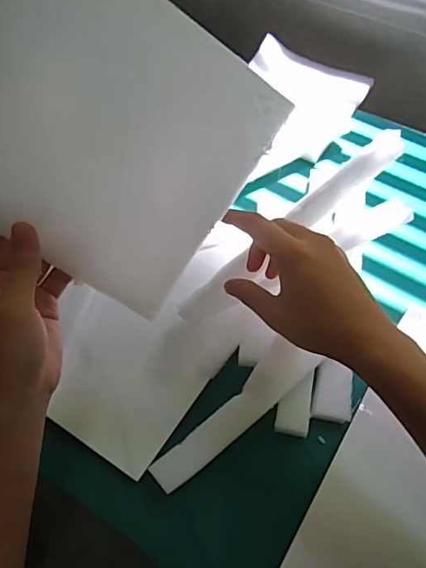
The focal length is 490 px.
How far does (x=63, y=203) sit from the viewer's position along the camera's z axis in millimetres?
316

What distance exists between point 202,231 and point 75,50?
0.128 meters

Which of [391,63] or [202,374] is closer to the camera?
[202,374]

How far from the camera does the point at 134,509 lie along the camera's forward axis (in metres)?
0.381

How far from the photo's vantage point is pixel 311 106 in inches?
27.05

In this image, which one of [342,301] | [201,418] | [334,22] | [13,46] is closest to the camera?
[13,46]

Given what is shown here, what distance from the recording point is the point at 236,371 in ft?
1.460

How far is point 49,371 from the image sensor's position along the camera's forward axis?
13.03 inches

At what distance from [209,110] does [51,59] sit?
9.4 cm

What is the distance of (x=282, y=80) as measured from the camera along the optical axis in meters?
0.707

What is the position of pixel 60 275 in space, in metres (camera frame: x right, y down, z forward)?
(-0.115, -0.004, 0.356)

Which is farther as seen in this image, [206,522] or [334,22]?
[334,22]

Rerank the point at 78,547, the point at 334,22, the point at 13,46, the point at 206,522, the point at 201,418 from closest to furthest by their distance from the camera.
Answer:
the point at 13,46 → the point at 206,522 → the point at 201,418 → the point at 334,22 → the point at 78,547

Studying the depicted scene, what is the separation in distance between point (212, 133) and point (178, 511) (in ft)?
0.945

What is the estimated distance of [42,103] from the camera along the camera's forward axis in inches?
11.36

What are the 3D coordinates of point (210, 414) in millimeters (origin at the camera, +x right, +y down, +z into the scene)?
(-4, 117, 419)

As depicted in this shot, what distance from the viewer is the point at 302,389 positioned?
0.440 meters

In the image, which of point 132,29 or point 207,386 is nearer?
point 132,29

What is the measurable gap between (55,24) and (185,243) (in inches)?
5.66

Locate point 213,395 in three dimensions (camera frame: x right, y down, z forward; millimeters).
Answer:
(-1, 103, 433)

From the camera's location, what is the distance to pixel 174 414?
43.2cm

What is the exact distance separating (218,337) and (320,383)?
4.08 inches

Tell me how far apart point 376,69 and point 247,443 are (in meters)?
0.625
